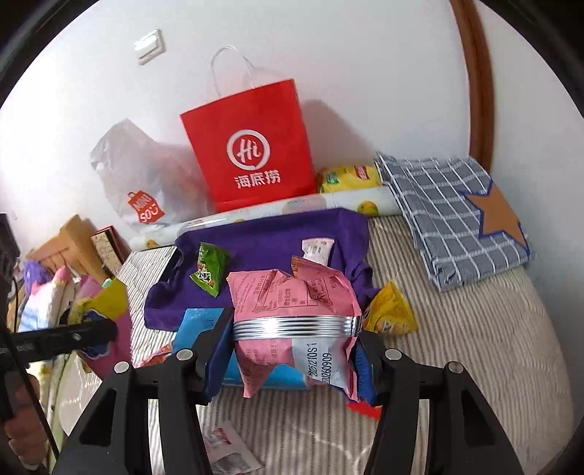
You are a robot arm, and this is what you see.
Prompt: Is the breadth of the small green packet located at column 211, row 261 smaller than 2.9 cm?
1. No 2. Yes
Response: 1

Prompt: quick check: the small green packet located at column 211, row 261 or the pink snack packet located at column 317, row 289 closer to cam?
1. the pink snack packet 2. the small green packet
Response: 1

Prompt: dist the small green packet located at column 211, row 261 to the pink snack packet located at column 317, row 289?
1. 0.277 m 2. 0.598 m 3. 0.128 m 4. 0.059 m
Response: 1

